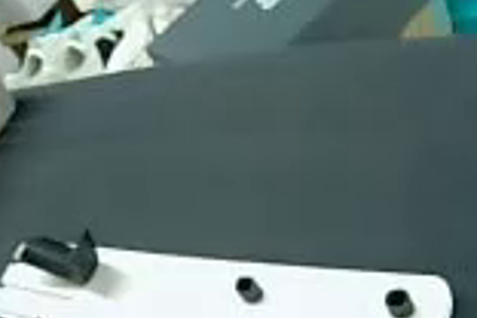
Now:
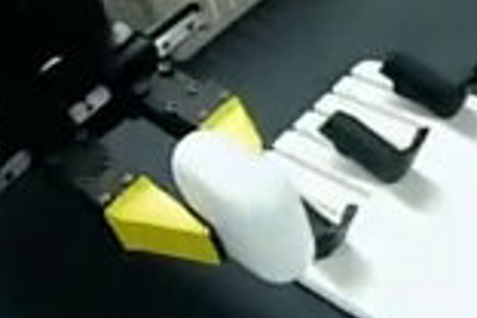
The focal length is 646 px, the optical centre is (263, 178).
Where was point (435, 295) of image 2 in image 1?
out of view
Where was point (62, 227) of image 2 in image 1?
out of view
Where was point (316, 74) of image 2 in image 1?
out of view
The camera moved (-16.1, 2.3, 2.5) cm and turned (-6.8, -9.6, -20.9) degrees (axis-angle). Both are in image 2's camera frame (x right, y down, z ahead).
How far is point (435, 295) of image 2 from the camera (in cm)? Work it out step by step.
Same point in image 1: out of view, so can't triangulate
Depth by eye: about 29.9 cm
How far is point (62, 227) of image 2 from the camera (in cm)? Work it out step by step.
Same point in image 1: out of view, so can't triangulate
Depth by eye: about 41.8 cm
